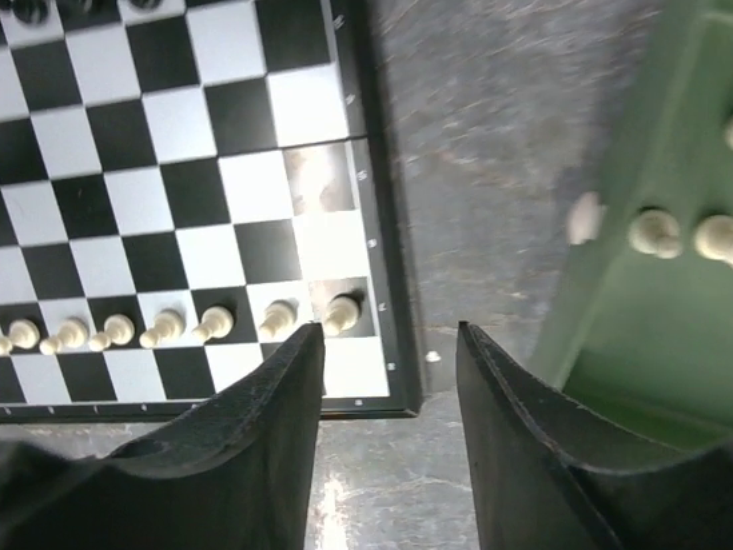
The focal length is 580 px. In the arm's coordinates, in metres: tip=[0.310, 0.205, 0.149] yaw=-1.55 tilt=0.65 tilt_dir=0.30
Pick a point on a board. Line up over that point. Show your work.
Board: at (130, 150)
Going straight down, the gripper lands at: (448, 234)
Error right in the image ≈ -0.152 m
Error up in the image ≈ 0.041 m
Image right, in the arm's axes = (cos(yaw), sin(yaw)) = (cos(-1.55), sin(-1.55)) = (0.021, -1.000)
Image up, in the arm's axes = (-sin(yaw), cos(yaw)) = (1.000, 0.021)
Move = error right × image right + error up × image up = -0.152 × (0.021, -1.000) + 0.041 × (1.000, 0.021) = (0.038, 0.153) m
Goal = tip + move = (0.310, 0.205) + (0.038, 0.153) = (0.348, 0.358) m
Length of the move = √(0.038² + 0.153²) = 0.158 m
Lined up already (within 0.02 m)? 0.158 ≥ 0.02, so no
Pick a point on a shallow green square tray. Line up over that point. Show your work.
Shallow green square tray: at (708, 353)
Going straight down, the gripper lands at: (448, 234)
Error right in the image ≈ 0.123 m
Error up in the image ≈ -0.054 m
Image right, in the arm's axes = (cos(yaw), sin(yaw)) = (cos(-1.55), sin(-1.55)) = (0.021, -1.000)
Image up, in the arm's axes = (-sin(yaw), cos(yaw)) = (1.000, 0.021)
Move = error right × image right + error up × image up = 0.123 × (0.021, -1.000) + (-0.054) × (1.000, 0.021) = (-0.051, -0.124) m
Goal = tip + move = (0.310, 0.205) + (-0.051, -0.124) = (0.259, 0.081) m
Length of the move = √((-0.051)² + (-0.124)²) = 0.134 m
Lined up already (within 0.02 m)? 0.134 ≥ 0.02, so no
